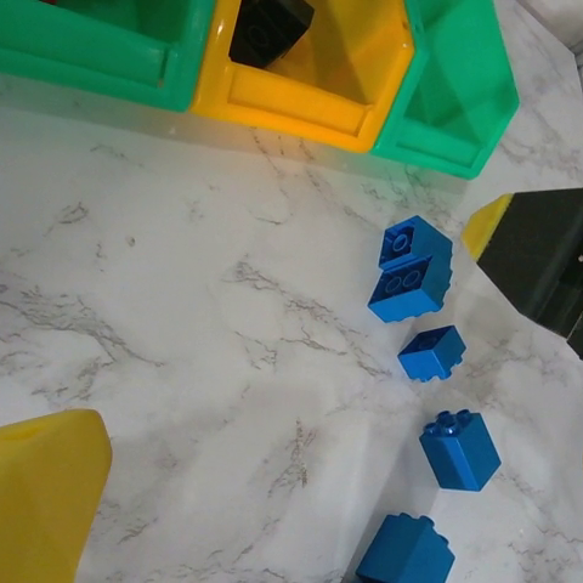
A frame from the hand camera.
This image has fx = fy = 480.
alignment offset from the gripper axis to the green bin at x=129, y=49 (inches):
left by 3.7, then up by 2.5
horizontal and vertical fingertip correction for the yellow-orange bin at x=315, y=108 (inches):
left by 0.8, then up by 1.2
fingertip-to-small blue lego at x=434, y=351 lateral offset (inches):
right by 2.1
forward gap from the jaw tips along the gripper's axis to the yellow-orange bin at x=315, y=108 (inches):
8.5
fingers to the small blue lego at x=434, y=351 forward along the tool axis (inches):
6.8
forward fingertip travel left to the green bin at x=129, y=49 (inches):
6.1
